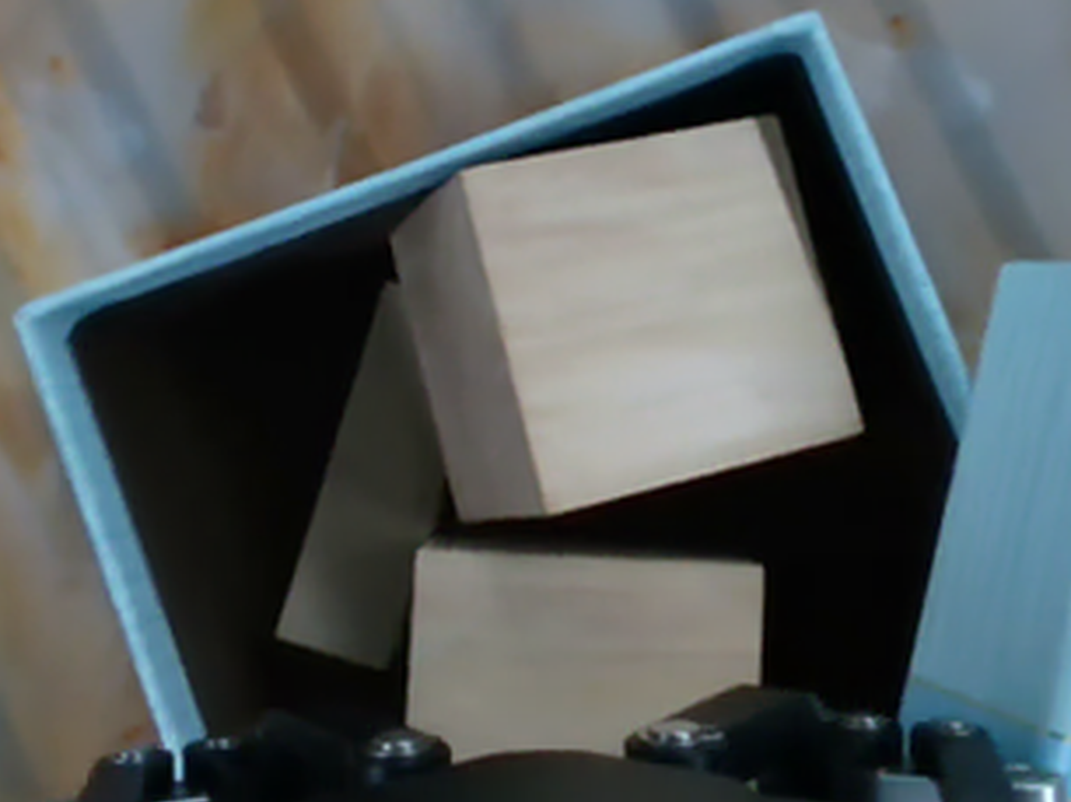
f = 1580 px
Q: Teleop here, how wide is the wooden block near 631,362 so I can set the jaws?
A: 3.1 inches.
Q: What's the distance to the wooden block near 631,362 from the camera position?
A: 10.5 inches.
